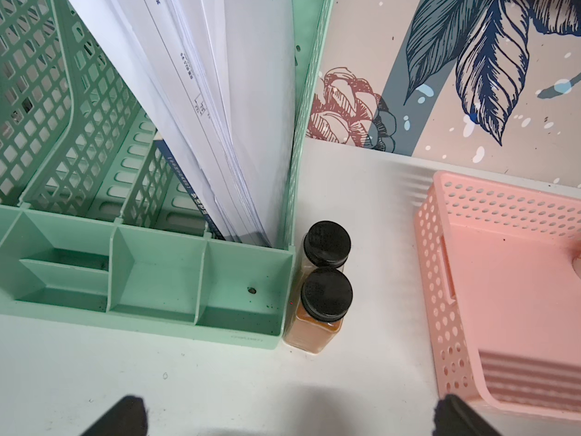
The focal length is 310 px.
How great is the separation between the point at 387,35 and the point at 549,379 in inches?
17.32

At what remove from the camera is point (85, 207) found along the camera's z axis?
373 mm

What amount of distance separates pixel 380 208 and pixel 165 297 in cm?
31.1

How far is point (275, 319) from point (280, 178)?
0.165 meters

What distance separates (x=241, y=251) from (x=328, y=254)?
8.2 centimetres

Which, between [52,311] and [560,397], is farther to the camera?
[560,397]

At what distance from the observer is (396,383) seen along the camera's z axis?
0.328 m

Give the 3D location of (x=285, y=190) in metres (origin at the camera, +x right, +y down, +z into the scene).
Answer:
(-0.007, -0.034, 0.427)

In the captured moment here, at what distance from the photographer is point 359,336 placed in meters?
0.351

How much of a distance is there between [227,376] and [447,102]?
0.468 m

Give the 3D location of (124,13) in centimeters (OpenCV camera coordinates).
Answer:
(-9.0, -10.3, 17.2)

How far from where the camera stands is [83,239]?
0.302 metres

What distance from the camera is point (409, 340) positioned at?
35.7 cm

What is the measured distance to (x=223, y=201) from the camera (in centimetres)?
28.6

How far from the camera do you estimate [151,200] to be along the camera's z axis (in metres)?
0.359

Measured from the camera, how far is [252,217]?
33.0cm

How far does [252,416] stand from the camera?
0.291m

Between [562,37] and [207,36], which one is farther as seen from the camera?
[562,37]

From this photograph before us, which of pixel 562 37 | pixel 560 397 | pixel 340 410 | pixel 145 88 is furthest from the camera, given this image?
pixel 562 37

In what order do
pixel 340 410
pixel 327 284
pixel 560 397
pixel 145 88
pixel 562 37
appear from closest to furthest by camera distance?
pixel 145 88
pixel 327 284
pixel 340 410
pixel 560 397
pixel 562 37

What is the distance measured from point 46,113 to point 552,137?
0.747 metres

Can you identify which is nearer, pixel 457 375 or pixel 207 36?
pixel 207 36

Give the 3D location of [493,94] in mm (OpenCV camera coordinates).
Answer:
(302, -171, 471)
